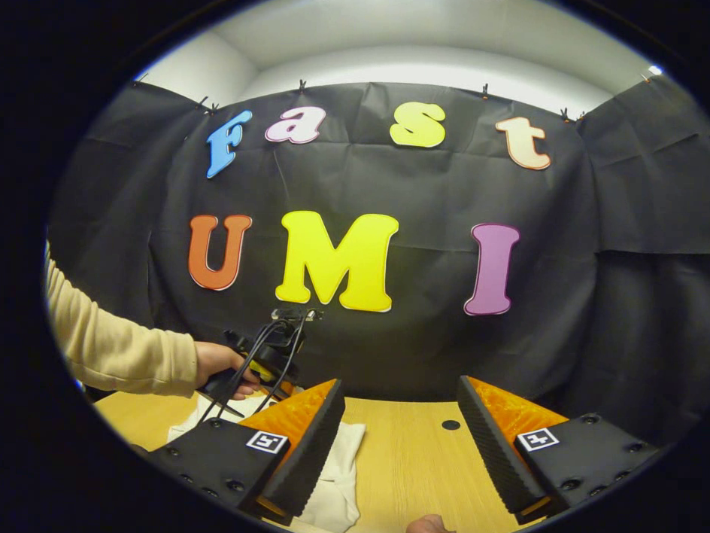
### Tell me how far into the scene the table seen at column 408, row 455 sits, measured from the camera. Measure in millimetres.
395 millimetres

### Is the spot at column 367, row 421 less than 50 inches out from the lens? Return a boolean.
True

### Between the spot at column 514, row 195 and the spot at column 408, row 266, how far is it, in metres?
0.468 metres

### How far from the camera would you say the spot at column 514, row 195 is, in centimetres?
65.0 centimetres

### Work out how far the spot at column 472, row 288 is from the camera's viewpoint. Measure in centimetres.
67.3 centimetres

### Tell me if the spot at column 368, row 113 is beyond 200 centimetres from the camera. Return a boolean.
False

